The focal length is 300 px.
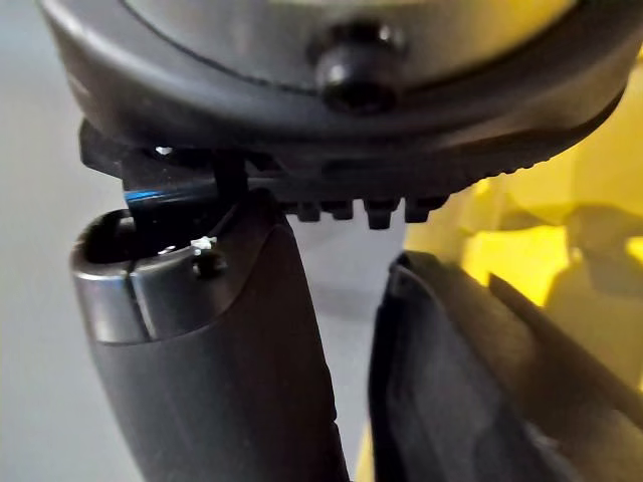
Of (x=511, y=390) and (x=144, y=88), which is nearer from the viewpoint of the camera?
(x=144, y=88)

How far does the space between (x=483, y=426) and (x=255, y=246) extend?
10.0cm

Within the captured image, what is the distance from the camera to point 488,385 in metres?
0.099

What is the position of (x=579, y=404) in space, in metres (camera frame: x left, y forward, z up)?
(-0.066, 0.079, -0.042)

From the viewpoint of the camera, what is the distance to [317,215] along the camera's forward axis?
108 mm

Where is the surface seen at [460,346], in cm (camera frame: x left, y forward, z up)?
(-4.9, 11.2, -3.7)

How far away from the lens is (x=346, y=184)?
0.247 feet

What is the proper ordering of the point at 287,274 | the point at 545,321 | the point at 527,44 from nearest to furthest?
1. the point at 527,44
2. the point at 287,274
3. the point at 545,321

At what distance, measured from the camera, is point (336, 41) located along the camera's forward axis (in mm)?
48

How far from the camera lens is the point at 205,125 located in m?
0.054

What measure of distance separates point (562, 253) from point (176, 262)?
0.140 meters

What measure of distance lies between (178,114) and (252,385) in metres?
0.053

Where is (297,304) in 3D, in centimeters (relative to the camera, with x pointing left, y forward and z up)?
(0.7, 7.4, -1.5)

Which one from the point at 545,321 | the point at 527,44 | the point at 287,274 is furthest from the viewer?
the point at 545,321

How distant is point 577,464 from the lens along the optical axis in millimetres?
67

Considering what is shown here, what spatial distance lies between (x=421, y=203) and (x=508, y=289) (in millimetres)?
81

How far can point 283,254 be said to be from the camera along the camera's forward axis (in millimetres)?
69

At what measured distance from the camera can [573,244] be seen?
4.68 inches

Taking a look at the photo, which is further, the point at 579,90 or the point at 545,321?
the point at 545,321

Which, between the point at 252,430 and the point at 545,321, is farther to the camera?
the point at 545,321

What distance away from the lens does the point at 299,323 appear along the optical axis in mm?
74

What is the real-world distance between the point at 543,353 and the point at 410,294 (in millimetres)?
64
